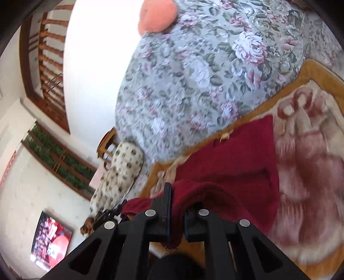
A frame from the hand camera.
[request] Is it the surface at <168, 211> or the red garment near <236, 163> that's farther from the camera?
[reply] The red garment near <236, 163>.
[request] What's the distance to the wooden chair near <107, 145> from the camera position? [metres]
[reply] 1.321 m.
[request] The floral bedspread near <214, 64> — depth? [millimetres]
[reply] 373 mm.
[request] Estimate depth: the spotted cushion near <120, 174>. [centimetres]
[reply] 78.3 cm.
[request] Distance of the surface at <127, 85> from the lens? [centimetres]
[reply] 65.2 cm.
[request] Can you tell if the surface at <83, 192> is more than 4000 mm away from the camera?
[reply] No.
